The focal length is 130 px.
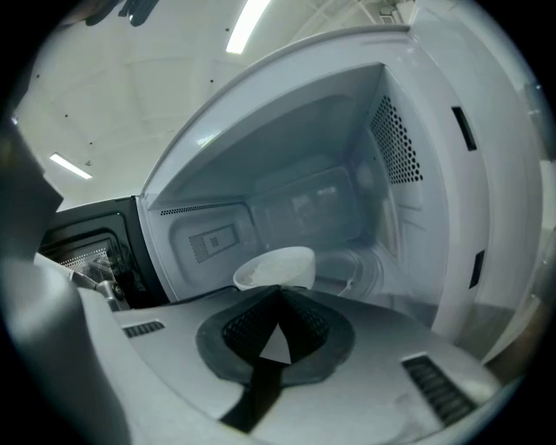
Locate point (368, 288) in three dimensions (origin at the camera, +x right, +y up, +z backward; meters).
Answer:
(0.099, -0.076, -0.119)

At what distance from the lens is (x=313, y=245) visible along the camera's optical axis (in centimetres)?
32.5

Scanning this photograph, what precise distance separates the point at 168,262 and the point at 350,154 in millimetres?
316

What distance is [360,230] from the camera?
0.267m

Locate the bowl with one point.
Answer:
(276, 265)

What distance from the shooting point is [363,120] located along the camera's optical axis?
85 mm

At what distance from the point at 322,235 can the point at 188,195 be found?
0.954ft

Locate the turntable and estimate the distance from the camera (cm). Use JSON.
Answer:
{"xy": [356, 268], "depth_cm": 16.1}

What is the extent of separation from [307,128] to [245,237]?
306mm

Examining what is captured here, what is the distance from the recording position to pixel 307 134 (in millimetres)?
102

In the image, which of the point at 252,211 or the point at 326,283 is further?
the point at 252,211

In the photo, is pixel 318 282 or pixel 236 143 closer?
pixel 236 143

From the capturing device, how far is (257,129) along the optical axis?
3.07 inches

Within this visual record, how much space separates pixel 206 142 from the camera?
7.5 cm

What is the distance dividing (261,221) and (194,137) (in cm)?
30.1

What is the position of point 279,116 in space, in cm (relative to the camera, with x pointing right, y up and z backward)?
(0.0, 6.4, -6.9)

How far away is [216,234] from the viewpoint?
0.278 meters

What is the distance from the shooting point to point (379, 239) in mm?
152

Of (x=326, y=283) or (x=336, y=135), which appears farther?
(x=326, y=283)
